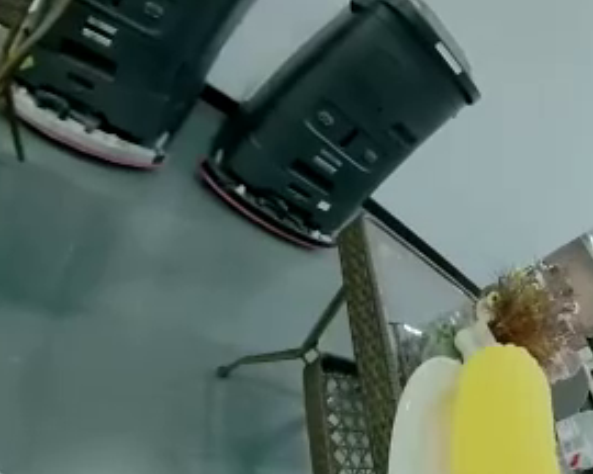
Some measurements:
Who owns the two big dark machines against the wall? Can't tell from the photo
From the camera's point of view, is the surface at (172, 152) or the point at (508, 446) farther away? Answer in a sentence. Comparing the point at (508, 446) with the surface at (172, 152), the object at greater depth is the surface at (172, 152).
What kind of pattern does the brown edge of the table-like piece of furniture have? A woven, wicker-like texture
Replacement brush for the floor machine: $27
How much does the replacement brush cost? $27
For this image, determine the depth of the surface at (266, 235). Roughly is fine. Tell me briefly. The depth of the surface at (266, 235) is 1.6 m.
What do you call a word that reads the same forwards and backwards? A palindrome
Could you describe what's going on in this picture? A tilted view of a room shows two dark machines or bins by a pale wall, a brown woven-edged piece of furniture, a dried-looking plant, and a yellow and a white gripper finger in the foreground.
